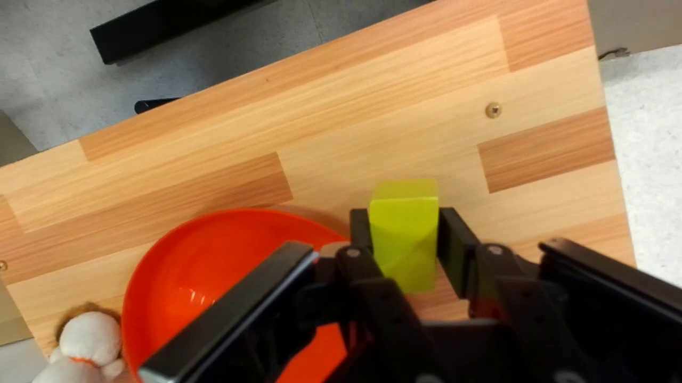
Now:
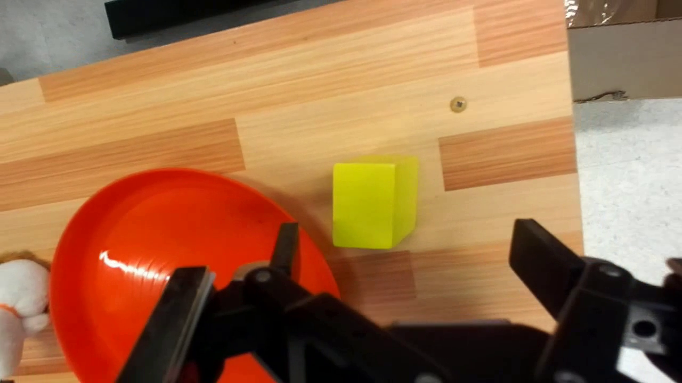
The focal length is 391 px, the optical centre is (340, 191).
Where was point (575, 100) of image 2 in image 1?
hidden
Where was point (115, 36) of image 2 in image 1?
[105, 61]
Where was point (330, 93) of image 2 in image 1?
[367, 115]
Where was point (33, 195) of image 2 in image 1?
[90, 250]
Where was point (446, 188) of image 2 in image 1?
[491, 190]
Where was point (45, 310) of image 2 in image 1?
[118, 356]
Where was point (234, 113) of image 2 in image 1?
[276, 147]
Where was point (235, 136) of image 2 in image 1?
[279, 168]
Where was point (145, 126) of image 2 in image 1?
[190, 170]
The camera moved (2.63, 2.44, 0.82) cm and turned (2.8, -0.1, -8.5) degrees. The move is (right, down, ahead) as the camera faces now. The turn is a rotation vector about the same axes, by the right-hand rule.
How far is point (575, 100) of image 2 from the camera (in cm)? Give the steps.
In image 1: hidden, so can't triangulate
Depth by eye ≈ 51.4 cm
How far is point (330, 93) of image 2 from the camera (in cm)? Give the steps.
In image 1: (367, 115)
Lens distortion: small
With the camera's turn undone = (367, 115) rotated by (-2.8, 0.1, 8.5) degrees = (377, 139)
Disparity in x = 377 - 330 = 47 px
Pixels from centre = 377 - 340 = 37 px
Depth = (focal length * move right - pixels from centre * move ahead) / disparity = (391 * 2.63 - 37 * 0.82) / 47 = (1028.33 - 30.34) / 47 = 997.99 / 47 = 21.2 cm
